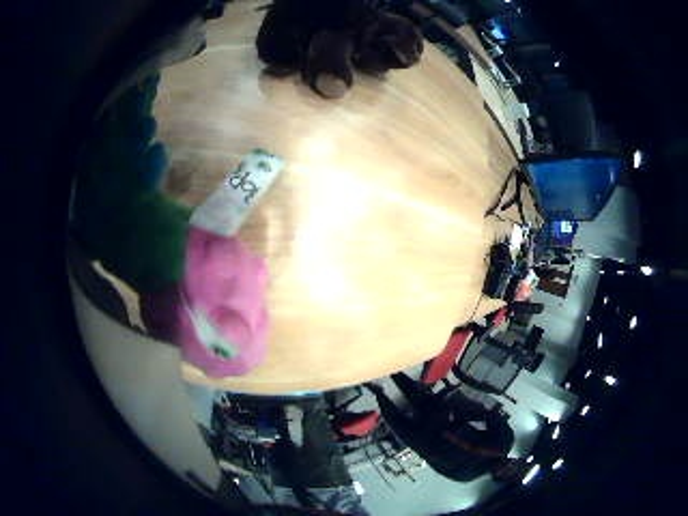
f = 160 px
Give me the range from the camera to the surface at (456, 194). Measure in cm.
26.1 cm
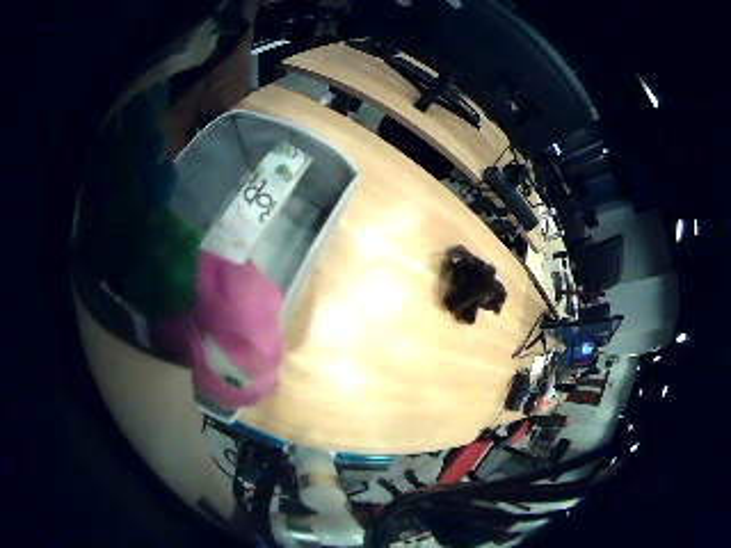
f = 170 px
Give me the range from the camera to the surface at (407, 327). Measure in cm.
35.7 cm
